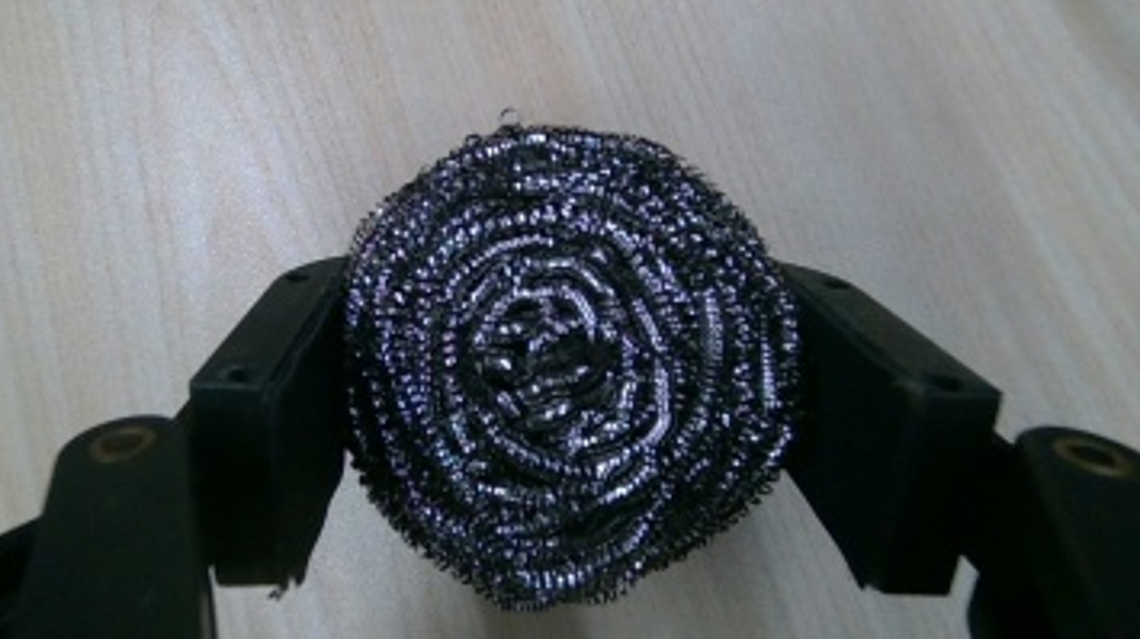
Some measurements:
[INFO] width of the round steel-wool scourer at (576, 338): 4.6 cm
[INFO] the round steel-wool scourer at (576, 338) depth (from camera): 6.8 cm
